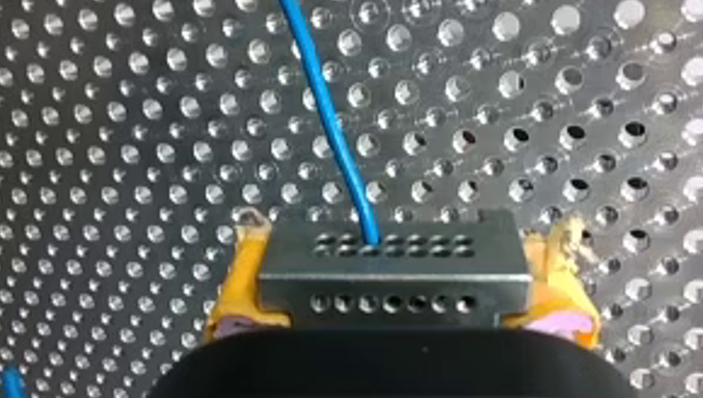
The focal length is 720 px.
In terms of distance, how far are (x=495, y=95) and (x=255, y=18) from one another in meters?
0.099

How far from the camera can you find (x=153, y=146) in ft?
1.099

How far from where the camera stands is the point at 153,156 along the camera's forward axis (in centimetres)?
33.7

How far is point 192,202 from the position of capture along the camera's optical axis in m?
0.339

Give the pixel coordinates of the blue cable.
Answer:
[313, 83]

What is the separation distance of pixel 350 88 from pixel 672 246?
0.133 meters

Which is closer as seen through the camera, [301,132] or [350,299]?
[350,299]

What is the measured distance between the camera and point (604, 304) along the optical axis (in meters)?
0.275

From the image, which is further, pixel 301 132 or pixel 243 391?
pixel 301 132

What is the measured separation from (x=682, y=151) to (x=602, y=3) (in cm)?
5.7

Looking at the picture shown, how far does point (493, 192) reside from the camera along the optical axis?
27.6 cm

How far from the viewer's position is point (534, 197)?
27.0 centimetres

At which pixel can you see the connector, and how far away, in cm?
[389, 265], 11.6 cm

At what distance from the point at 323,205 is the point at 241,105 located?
5.4cm

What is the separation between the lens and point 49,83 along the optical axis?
0.345 m

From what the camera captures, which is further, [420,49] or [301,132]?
[301,132]

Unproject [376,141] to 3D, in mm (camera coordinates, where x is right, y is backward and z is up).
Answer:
(10, -290, 23)

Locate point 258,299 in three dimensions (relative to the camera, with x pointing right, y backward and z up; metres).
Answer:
(-0.015, -0.119, -0.016)

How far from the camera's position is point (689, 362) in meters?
0.270
